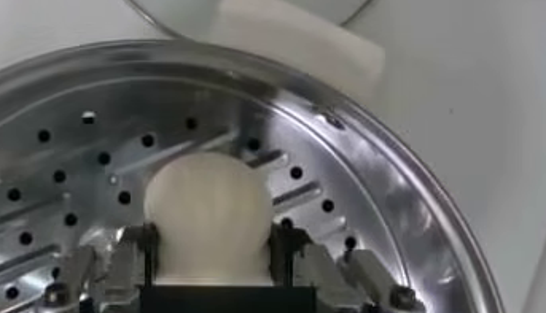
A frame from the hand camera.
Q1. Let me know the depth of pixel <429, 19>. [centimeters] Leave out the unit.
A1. 48.8

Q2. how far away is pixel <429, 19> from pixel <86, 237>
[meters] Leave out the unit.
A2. 0.363

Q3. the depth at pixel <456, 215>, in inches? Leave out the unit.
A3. 9.3

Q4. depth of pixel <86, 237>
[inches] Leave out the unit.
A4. 10.4

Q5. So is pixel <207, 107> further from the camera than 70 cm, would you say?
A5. No.

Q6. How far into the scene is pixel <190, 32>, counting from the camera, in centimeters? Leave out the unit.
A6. 42.7

